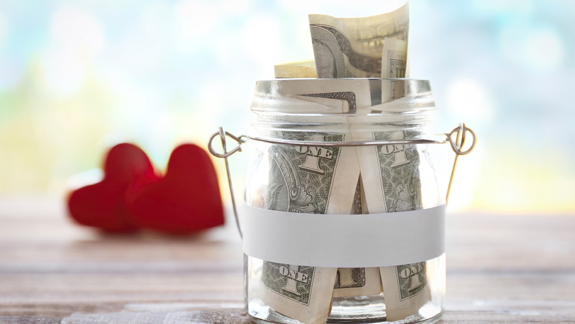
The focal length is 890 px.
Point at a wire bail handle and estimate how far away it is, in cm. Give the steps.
Position in the image: (242, 139)
Endpoints: (214, 155), (474, 143)
Span in the image = √((474 − 214)² + (155 − 143)²) = 260 px
Real span ≈ 9.8 cm
Distance = focal length × real span / span in the image = 890 × 9.8 / 260 = 33.5 cm
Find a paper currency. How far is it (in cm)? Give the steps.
Position in the image: (392, 199)
Endpoints: (387, 131), (406, 315)
Span in the image = √((406 − 387)² + (315 − 131)²) = 185 px
Real span ≈ 6.4 cm
Distance = focal length × real span / span in the image = 890 × 6.4 / 185 = 30.8 cm
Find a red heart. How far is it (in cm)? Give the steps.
Position in the image: (180, 195)
Endpoints: (137, 225), (214, 170)
Span in the image = √((214 − 137)² + (225 − 170)²) = 95 px
Real span ≈ 5.2 cm
Distance = focal length × real span / span in the image = 890 × 5.2 / 95 = 48.7 cm
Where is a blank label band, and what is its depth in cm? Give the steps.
Position in the image: (343, 238)
Endpoints: (243, 236), (443, 238)
Span in the image = √((443 − 243)² + (238 − 236)²) = 200 px
Real span ≈ 6.9 cm
Distance = focal length × real span / span in the image = 890 × 6.9 / 200 = 30.7 cm
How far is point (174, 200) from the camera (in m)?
0.49
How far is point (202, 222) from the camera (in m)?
0.49
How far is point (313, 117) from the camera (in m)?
0.30
